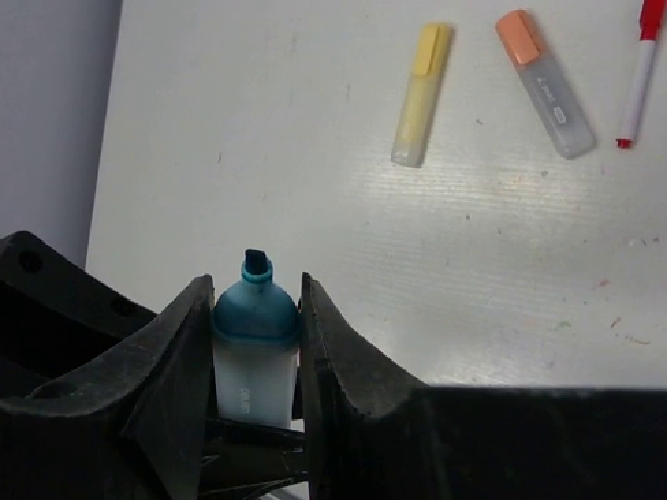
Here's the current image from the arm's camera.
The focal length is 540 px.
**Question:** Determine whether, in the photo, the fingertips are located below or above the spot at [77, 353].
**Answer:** above

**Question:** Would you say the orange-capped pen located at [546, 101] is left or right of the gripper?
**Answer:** right

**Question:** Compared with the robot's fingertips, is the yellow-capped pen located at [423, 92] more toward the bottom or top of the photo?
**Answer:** top

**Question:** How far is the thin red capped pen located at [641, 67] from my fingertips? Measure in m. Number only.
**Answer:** 0.344

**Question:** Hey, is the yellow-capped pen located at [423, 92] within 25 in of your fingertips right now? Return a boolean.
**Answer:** true

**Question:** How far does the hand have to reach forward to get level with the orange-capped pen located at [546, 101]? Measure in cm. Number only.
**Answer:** 23.3

